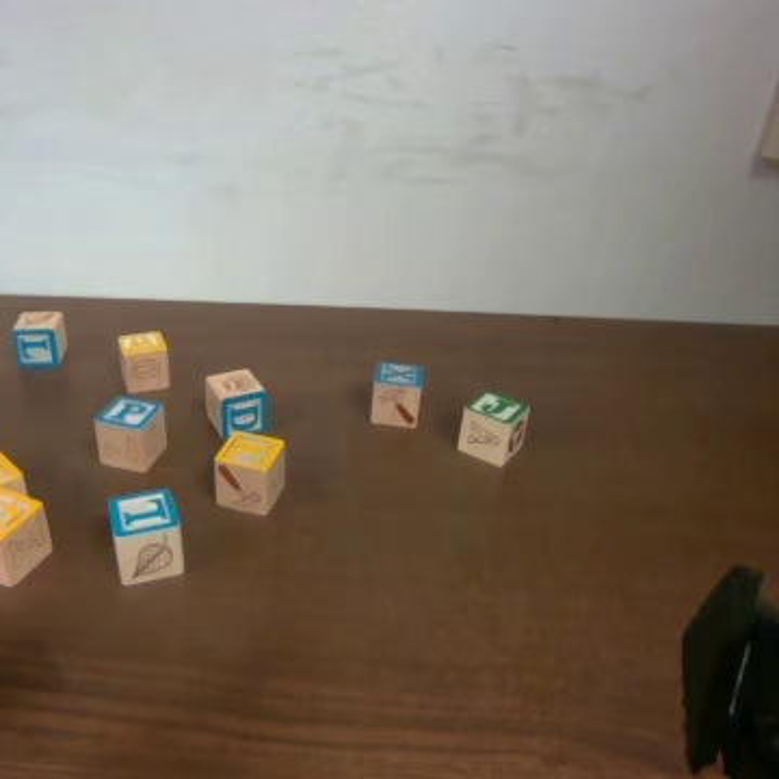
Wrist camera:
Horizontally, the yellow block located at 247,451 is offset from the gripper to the left.
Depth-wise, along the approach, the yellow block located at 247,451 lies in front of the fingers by 26 cm.
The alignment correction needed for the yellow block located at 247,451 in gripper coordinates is 2 cm to the left and 12 cm down.
